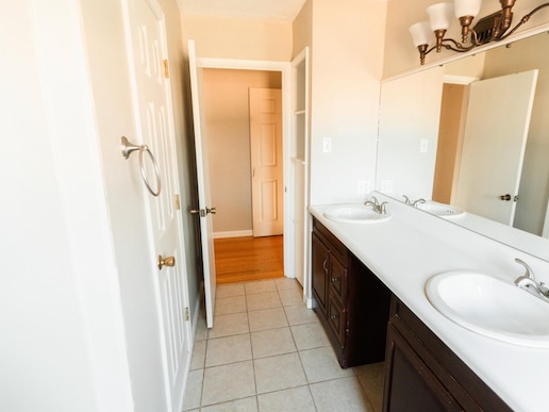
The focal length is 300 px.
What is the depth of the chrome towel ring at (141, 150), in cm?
97.9
